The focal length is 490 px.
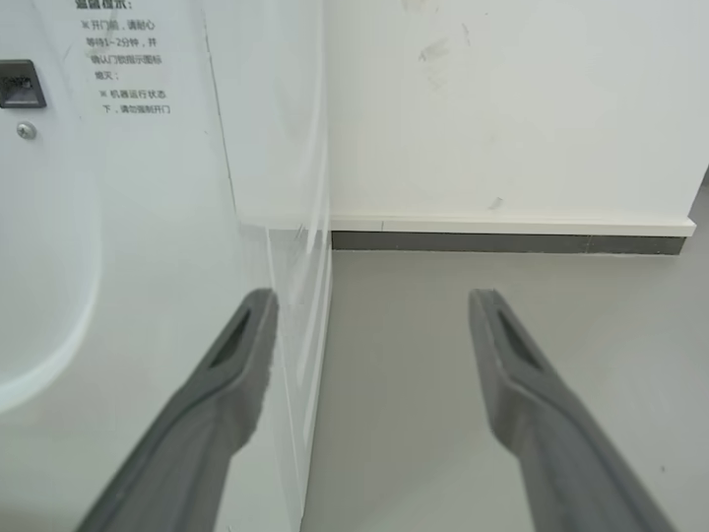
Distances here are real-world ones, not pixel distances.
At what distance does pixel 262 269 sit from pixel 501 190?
683 millimetres

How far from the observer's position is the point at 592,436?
7.4 centimetres

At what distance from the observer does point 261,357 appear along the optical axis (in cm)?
9.5

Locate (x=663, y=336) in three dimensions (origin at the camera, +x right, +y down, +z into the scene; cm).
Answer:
(50.0, 11.4, 76.9)

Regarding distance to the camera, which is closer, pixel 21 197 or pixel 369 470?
pixel 21 197

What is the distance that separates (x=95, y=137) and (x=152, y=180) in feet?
0.099

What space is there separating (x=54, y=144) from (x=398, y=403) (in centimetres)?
53.9

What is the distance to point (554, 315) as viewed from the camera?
81.6 cm

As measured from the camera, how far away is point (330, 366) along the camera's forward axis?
73.1 centimetres

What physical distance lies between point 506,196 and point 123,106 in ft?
2.561

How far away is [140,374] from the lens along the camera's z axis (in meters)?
0.319

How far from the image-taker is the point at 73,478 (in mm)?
401

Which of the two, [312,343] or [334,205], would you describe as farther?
[334,205]

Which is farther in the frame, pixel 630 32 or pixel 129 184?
pixel 630 32

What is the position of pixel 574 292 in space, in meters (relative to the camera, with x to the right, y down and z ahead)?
(0.395, 0.046, 0.864)

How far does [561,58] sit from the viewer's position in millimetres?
754

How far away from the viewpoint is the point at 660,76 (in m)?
0.756

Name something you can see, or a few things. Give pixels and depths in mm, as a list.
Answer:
- printed label (127, 55): 202 mm
- dark skirting (504, 244): 950 mm
